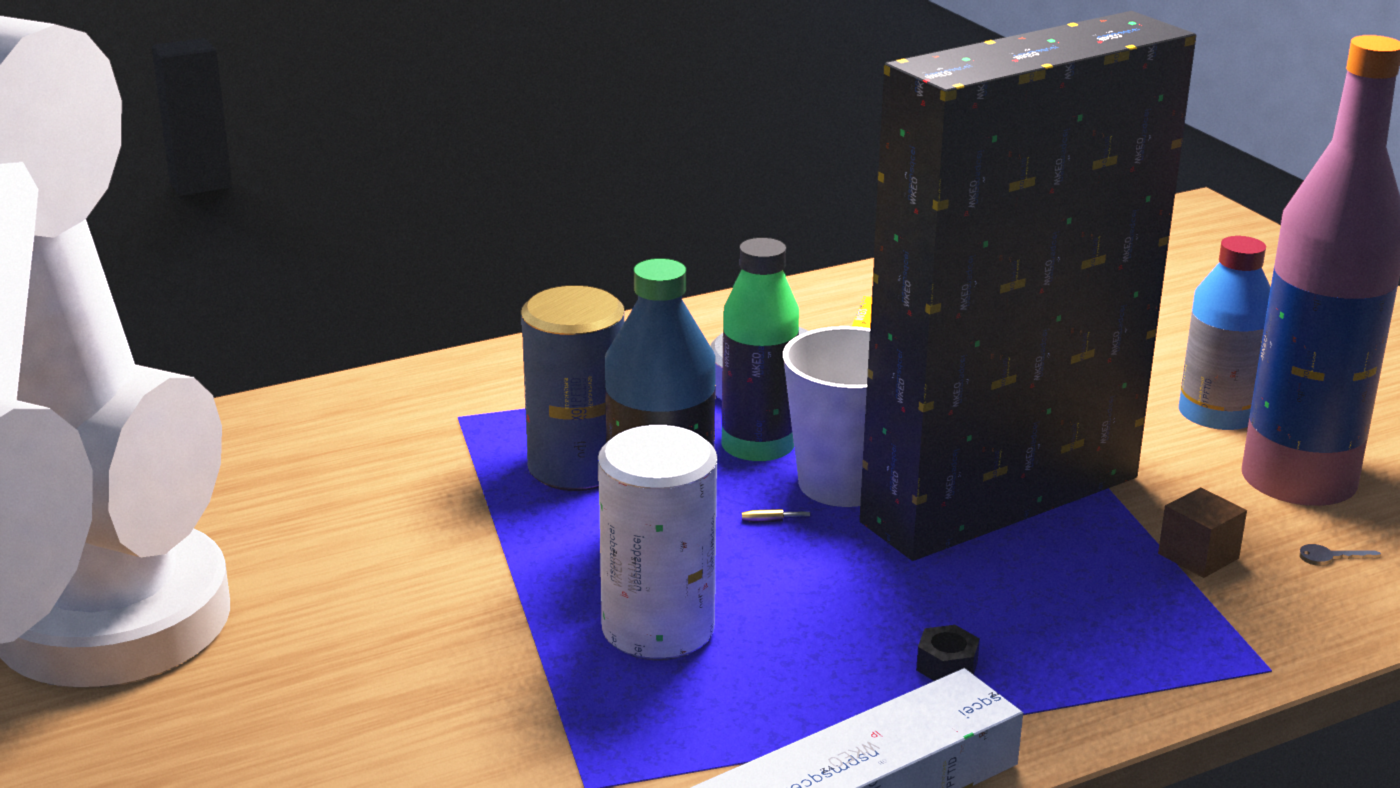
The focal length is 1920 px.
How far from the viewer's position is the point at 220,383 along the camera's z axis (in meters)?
3.283

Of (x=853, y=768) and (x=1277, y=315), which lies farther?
(x=1277, y=315)

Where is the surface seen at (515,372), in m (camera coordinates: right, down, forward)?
(-0.136, -0.016, 1.416)

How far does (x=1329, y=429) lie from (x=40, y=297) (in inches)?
30.89

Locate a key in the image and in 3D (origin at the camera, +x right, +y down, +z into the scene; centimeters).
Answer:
[1327,555], at (39.2, 10.1, 120.0)

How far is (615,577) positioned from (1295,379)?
0.464 m

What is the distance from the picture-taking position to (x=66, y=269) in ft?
3.190

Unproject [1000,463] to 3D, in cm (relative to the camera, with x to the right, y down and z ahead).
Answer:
(18.8, 4.3, 120.1)

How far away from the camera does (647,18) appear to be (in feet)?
16.816

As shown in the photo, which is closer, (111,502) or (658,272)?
(111,502)

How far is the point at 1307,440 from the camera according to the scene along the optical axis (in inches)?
48.71

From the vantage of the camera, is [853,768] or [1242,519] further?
[1242,519]

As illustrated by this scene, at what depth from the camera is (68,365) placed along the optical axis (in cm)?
99.6

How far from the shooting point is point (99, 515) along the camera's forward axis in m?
1.021

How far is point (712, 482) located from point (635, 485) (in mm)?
47

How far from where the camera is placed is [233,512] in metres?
1.241

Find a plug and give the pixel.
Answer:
(771, 515)

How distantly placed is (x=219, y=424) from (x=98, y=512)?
0.100 metres

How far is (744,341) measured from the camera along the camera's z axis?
126.2cm
